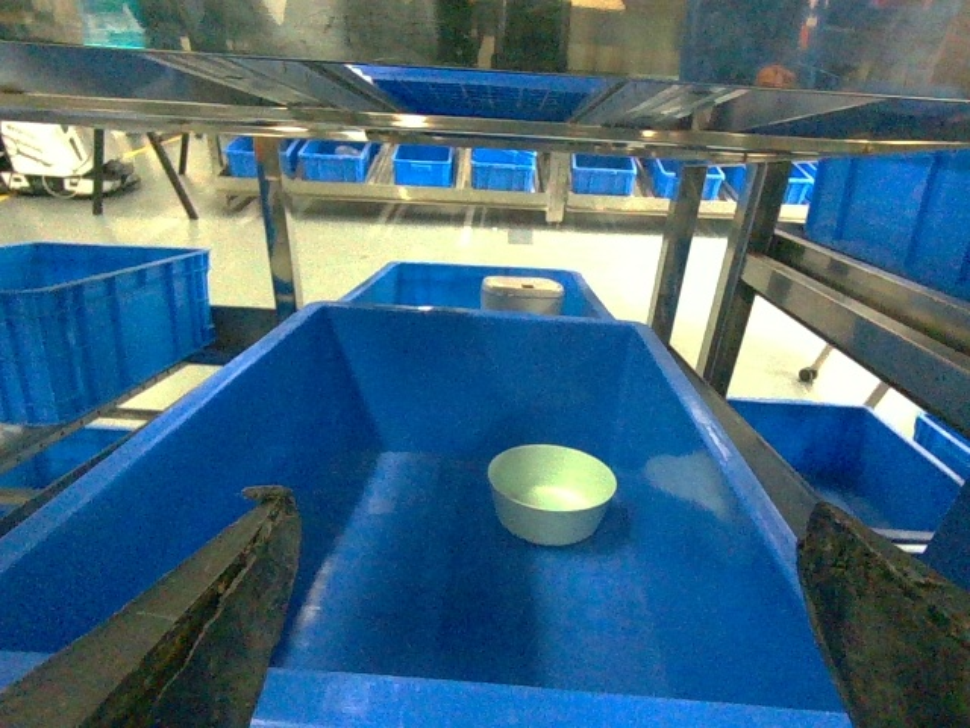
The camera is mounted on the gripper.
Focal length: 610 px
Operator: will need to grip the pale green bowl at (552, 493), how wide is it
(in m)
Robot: roughly 0.111 meters
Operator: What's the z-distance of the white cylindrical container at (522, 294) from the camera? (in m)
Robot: roughly 0.934 meters
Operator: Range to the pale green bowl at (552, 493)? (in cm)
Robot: roughly 61.0 centimeters
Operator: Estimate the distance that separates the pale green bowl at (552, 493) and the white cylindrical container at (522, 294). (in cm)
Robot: roughly 40.5 centimeters
